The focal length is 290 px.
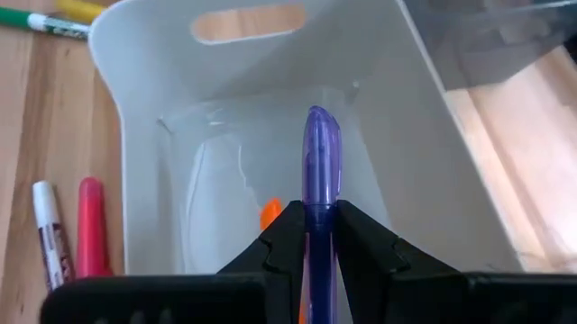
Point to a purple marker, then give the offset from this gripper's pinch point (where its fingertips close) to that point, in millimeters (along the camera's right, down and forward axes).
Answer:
(321, 154), offset (-2, -21, -20)

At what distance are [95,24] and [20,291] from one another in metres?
0.147

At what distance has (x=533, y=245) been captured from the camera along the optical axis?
0.177m

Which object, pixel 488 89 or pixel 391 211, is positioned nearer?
pixel 391 211

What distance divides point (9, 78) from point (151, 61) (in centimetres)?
13.6

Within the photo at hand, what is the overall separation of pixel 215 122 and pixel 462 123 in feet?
0.562

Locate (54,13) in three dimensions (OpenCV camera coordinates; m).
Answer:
(-0.184, -0.114, 0.221)

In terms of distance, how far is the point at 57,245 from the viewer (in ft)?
0.516

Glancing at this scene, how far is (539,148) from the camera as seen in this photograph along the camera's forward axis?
20.0cm

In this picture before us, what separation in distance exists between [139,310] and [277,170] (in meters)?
0.148

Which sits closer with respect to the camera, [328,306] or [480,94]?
[328,306]

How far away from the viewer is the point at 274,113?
0.648 ft

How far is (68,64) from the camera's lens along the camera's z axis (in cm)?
20.7

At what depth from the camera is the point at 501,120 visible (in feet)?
0.679

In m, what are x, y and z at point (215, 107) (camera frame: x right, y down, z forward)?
(-0.054, -0.037, 0.196)

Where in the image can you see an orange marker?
(269, 214)

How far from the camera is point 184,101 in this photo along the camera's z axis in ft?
0.614

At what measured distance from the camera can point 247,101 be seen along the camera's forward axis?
199 mm

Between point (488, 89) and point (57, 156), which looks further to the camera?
point (488, 89)
